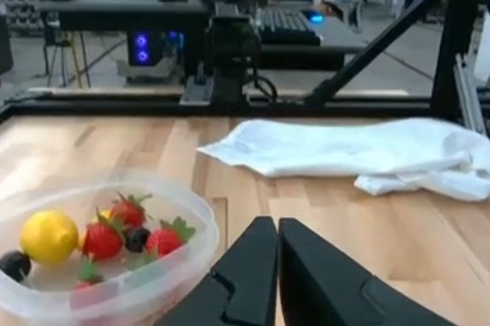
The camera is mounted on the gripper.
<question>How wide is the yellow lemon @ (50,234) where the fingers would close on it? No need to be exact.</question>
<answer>Approx. 4 cm</answer>
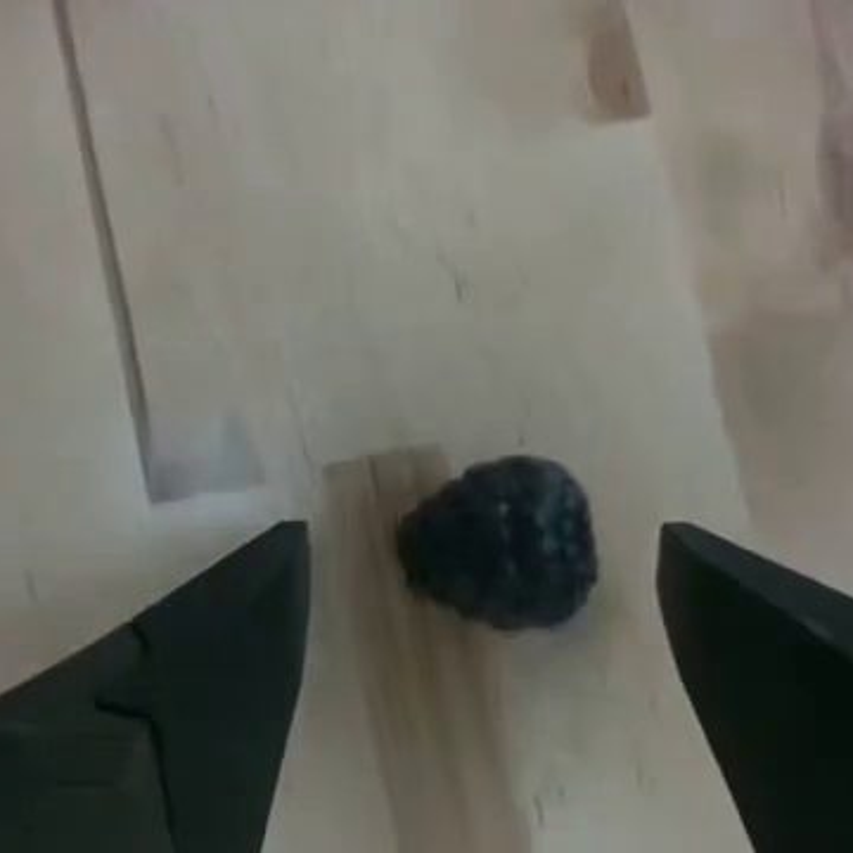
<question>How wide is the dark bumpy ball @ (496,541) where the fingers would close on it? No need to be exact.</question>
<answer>Approx. 3 cm</answer>
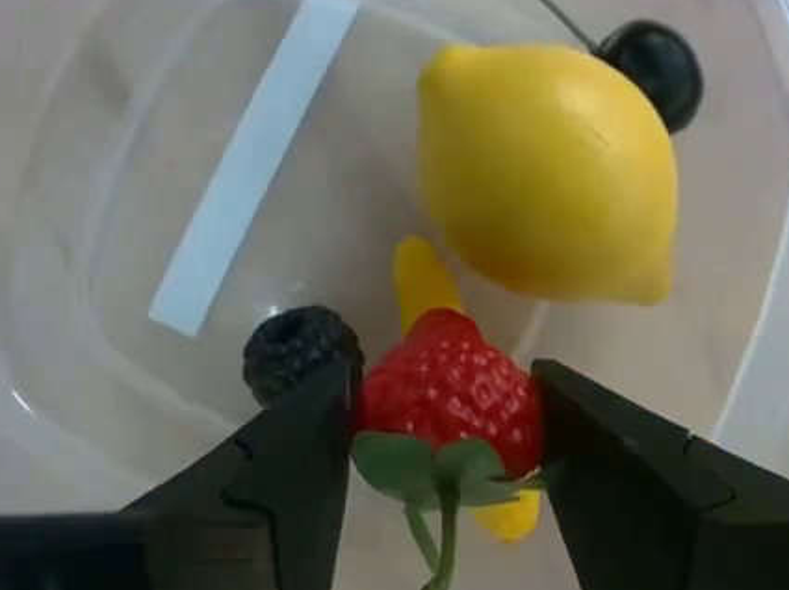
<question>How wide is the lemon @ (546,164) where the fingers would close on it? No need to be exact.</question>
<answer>Approx. 4 cm</answer>
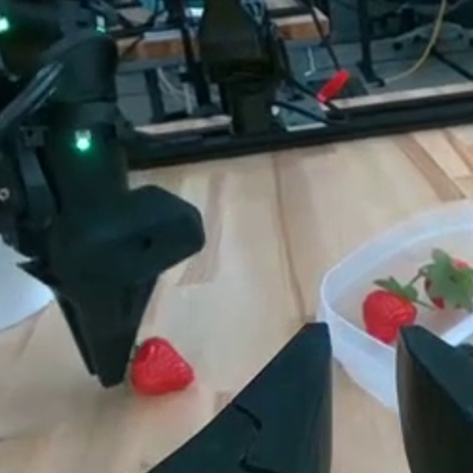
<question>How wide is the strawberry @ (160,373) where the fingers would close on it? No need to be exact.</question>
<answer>Approx. 3 cm</answer>
